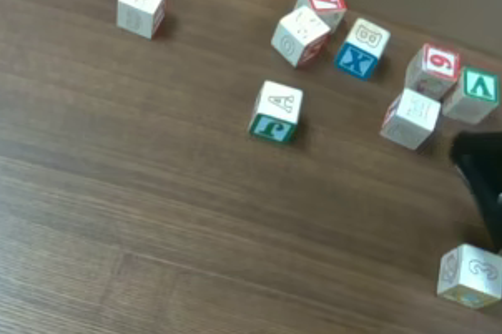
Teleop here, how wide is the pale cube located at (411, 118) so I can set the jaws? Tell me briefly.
Probably around 3 centimetres.
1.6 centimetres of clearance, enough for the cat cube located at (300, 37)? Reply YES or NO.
NO
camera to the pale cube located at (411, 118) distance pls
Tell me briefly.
Maybe 40 centimetres.
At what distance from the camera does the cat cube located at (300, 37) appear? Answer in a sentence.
That's 42 centimetres.
